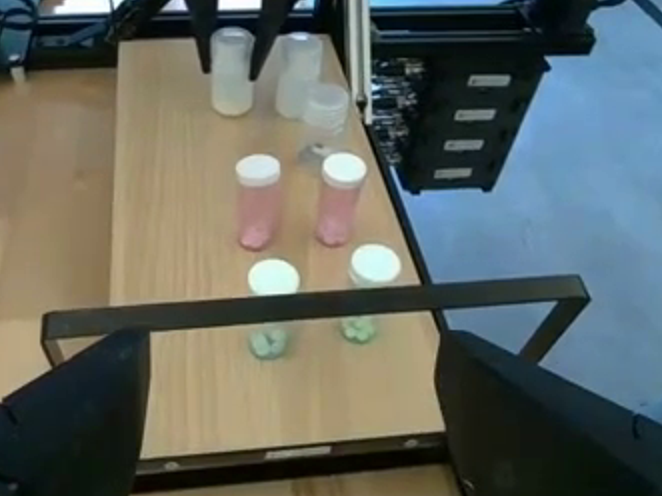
1. From the camera's view, the space between the white-capped round bottle at pixel (x=229, y=41) and the translucent bottle at pixel (x=377, y=263) lies on which side of the white-capped round bottle at pixel (x=229, y=41), left or right?
a) right b) left
a
2. If the image were rotated 180 degrees in its own plane, which side of the translucent bottle at pixel (x=377, y=263) would the white-capped round bottle at pixel (x=229, y=41) be on, left or right?
a) right b) left
a
